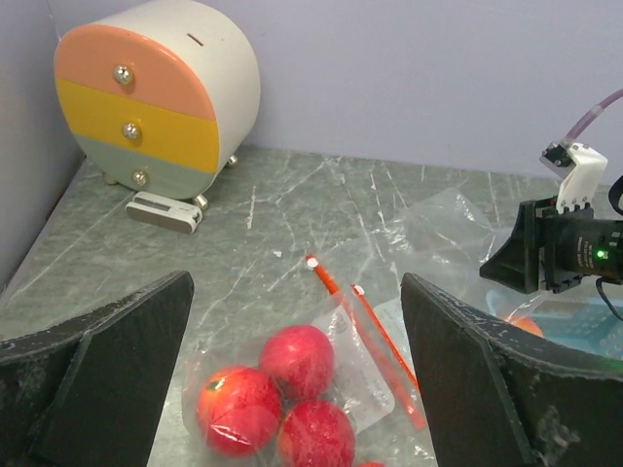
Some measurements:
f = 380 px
How far does the camera sit from the small white block seen at x=166, y=208, in millimeters? Just the number.
558

The small white block seen at x=166, y=208 is how far from the spot at x=460, y=212, in millimeters? Just the number.
511

Which is closest to the camera between the spot at x=325, y=165 and the spot at x=250, y=109?
spot at x=250, y=109

is the spot at x=460, y=212 closer than 500 millimetres to the camera
Yes or no?
no

